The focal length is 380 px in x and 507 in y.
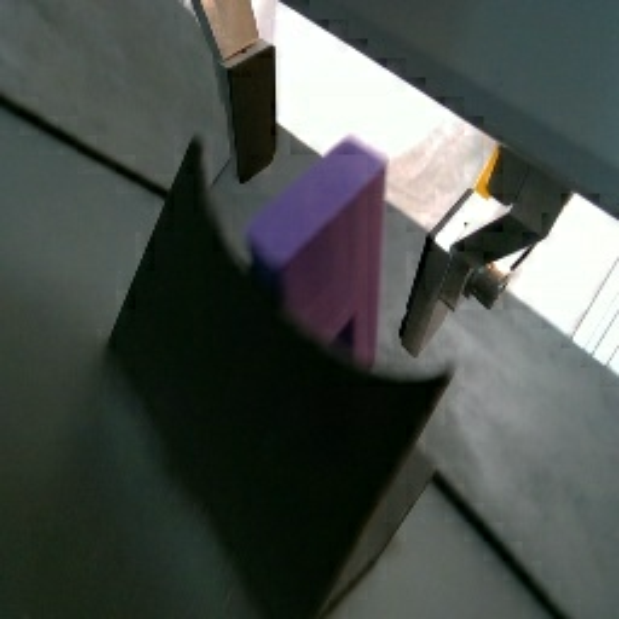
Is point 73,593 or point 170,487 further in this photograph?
point 170,487

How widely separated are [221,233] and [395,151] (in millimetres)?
497

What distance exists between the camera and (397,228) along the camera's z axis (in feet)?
1.52

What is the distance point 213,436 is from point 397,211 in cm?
40.6

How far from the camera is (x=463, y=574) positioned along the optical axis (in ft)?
0.70

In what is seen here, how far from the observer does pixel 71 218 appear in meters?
0.23

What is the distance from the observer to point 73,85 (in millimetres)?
352

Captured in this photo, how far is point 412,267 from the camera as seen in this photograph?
42.6cm

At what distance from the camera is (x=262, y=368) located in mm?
122

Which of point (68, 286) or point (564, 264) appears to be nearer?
point (68, 286)

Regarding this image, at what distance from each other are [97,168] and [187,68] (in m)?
0.19

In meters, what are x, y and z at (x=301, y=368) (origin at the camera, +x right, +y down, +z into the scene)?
(0.000, 0.013, 0.115)

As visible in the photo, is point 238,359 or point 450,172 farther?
point 450,172

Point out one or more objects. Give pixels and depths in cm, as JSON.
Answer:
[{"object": "fixture", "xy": [267, 431], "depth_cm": 11.9}]

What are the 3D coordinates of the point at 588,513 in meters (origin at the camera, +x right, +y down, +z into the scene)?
(0.218, 0.115, 0.286)

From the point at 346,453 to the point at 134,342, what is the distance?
0.323ft

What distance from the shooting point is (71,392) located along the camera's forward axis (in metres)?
0.13

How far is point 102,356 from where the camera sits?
0.495 ft
